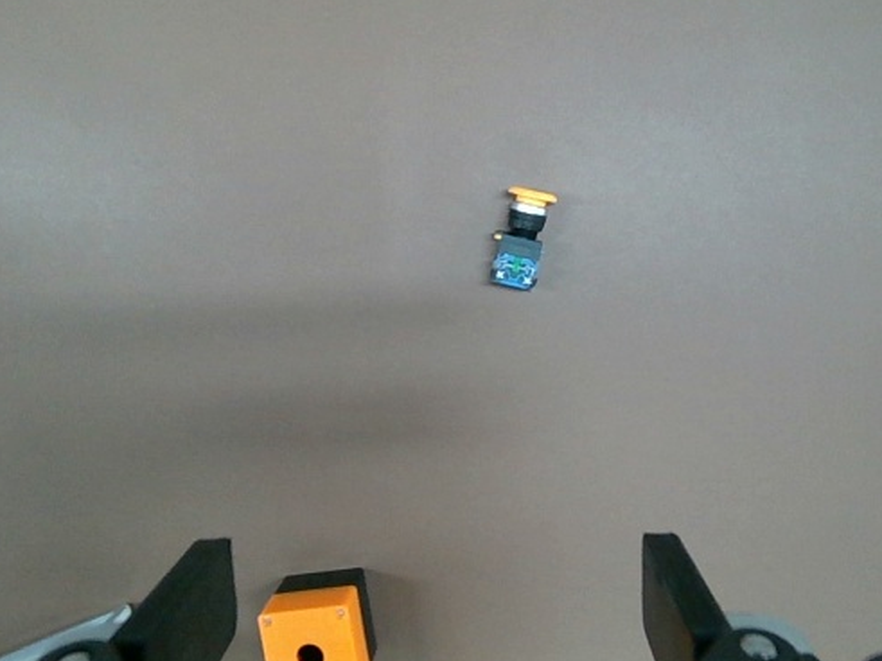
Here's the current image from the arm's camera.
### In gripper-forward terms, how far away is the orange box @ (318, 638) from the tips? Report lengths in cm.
Looks like 34.9 centimeters.

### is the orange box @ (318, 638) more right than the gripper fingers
no

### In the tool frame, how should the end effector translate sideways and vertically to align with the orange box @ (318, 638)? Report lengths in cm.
Shift 11.5 centimeters left and 25.0 centimeters down.

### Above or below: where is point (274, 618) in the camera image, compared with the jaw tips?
Point (274, 618) appears below the jaw tips in the camera image.

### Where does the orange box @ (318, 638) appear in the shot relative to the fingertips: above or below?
The orange box @ (318, 638) appears below the fingertips in the shot.

